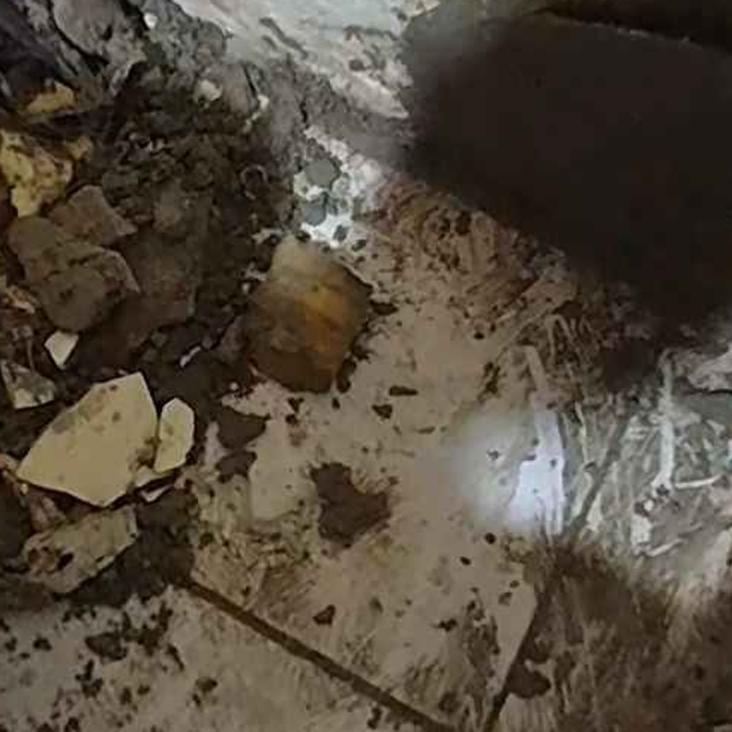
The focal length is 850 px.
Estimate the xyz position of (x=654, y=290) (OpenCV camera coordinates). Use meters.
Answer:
(0.186, -0.050, 0.562)

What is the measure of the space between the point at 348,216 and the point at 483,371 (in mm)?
134

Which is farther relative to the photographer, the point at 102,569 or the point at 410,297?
the point at 410,297

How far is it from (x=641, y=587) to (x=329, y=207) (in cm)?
30.5

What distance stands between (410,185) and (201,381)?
0.194 m

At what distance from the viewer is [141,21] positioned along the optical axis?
1.870ft

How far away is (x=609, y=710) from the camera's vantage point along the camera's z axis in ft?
1.685

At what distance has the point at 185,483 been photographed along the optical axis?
1.666 feet

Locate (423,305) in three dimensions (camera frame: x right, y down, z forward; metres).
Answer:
(0.037, -0.040, 0.553)

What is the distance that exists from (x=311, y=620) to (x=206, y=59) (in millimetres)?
373

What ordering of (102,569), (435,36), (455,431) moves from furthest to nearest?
(455,431), (102,569), (435,36)

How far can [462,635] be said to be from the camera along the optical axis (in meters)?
0.513

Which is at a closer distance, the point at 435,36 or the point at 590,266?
the point at 435,36

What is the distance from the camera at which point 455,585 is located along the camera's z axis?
51.8 centimetres

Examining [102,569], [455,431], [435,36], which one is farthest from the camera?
[455,431]

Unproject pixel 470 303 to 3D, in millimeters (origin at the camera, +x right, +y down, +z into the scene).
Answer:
(67, -41, 556)

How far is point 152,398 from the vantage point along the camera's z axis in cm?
50.2

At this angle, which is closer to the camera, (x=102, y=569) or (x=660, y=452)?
(x=102, y=569)

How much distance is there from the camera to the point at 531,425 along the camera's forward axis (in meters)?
0.544

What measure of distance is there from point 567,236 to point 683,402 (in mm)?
129

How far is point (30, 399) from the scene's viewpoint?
1.567ft

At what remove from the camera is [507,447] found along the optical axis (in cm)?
53.9

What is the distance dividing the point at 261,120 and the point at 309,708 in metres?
0.372
